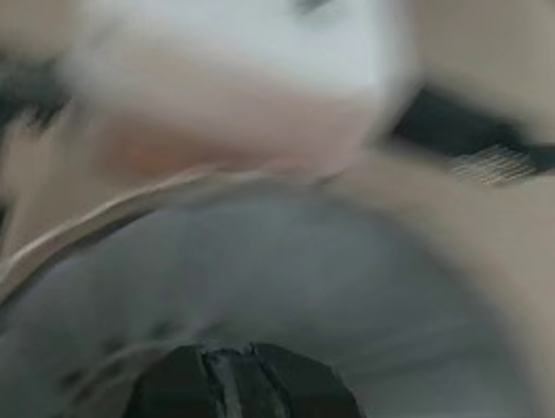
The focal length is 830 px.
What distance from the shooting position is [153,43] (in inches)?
4.24

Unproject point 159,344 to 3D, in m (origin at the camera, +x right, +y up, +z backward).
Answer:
(-0.015, -0.017, -0.102)

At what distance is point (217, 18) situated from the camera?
0.112 metres

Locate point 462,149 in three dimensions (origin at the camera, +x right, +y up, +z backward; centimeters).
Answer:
(2.6, 0.8, -12.5)

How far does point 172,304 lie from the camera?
0.338ft

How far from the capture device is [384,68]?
0.371 feet

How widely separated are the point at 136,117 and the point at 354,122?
0.028 meters

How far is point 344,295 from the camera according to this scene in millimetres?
104

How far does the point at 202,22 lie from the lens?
11.1cm

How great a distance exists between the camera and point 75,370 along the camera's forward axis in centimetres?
9.7

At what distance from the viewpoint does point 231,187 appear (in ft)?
0.358

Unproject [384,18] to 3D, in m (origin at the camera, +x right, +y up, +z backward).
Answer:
(0.015, 0.026, -0.122)

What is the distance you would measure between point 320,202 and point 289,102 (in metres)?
0.013

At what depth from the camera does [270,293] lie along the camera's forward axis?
0.105 metres
